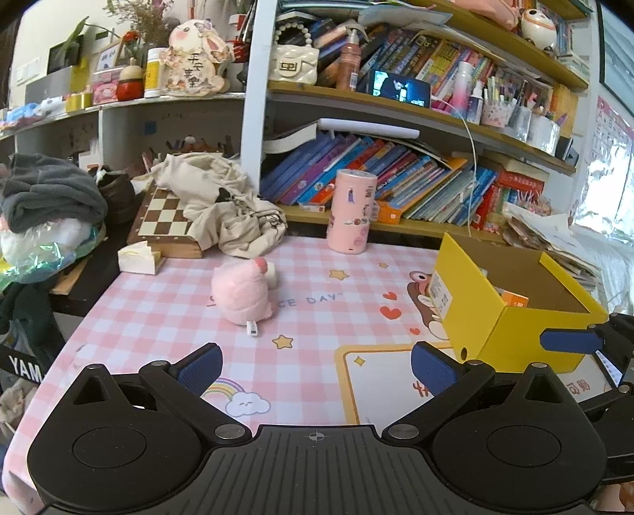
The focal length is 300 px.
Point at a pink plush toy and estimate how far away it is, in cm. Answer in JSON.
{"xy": [243, 295], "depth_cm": 34.9}
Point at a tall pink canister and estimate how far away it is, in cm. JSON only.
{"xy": [350, 210], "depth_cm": 56.5}
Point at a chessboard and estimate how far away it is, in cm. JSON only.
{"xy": [166, 216], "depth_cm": 50.4}
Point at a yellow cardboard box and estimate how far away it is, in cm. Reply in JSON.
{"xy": [511, 329], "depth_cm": 28.9}
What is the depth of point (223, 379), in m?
0.300
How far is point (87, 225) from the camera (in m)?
0.408
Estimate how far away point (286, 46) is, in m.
0.475
